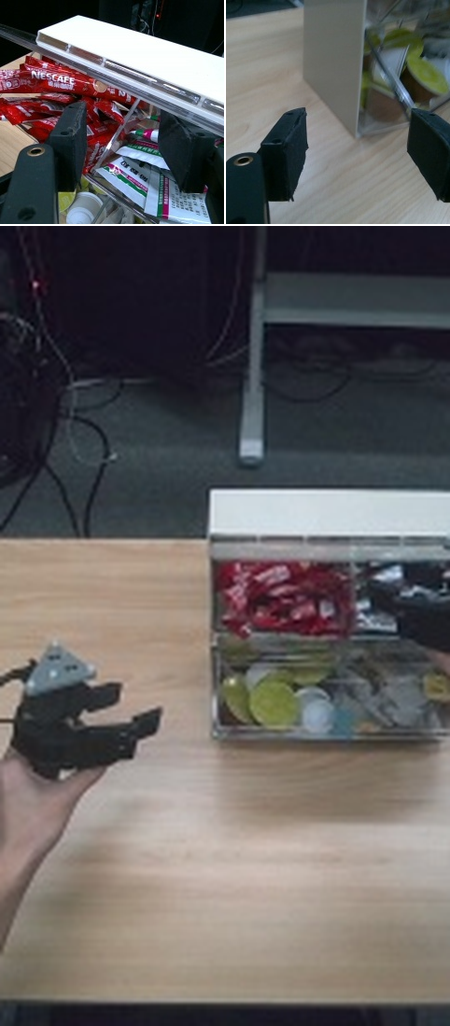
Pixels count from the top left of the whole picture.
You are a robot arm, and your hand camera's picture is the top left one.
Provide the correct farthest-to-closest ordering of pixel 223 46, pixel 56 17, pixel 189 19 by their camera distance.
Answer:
pixel 223 46 → pixel 189 19 → pixel 56 17

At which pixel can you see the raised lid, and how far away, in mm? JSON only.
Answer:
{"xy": [189, 77], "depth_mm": 158}

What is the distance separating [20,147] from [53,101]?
0.277 m

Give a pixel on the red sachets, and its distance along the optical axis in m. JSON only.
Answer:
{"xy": [49, 86], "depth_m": 0.187}

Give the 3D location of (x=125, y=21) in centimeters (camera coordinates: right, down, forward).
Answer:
(9.9, -67.1, 150.9)

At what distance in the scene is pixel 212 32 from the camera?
143.5 centimetres

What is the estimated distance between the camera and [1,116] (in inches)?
7.03

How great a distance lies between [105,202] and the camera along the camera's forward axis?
0.233 m

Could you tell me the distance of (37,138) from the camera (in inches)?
6.51

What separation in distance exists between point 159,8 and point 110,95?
162.7 centimetres

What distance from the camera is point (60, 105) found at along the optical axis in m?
0.185

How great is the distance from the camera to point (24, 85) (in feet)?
0.610

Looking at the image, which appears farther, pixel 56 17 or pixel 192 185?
pixel 56 17

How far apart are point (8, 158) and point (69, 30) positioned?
293mm

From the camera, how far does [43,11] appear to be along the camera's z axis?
3.627 ft

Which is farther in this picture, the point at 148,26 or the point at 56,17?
the point at 148,26

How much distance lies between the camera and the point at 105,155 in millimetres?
159

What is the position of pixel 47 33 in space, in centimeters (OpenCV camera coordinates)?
(-6.8, -8.2, 20.9)

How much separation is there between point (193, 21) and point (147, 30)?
417mm
